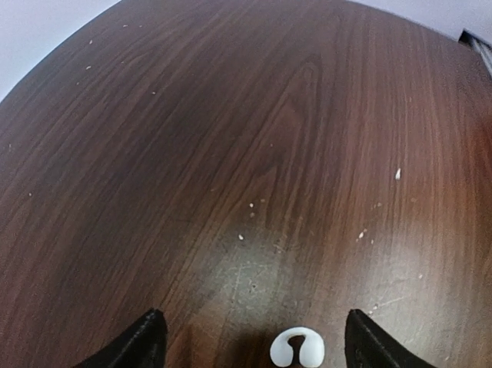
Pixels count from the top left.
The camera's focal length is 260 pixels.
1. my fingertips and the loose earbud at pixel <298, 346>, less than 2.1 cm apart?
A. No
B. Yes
A
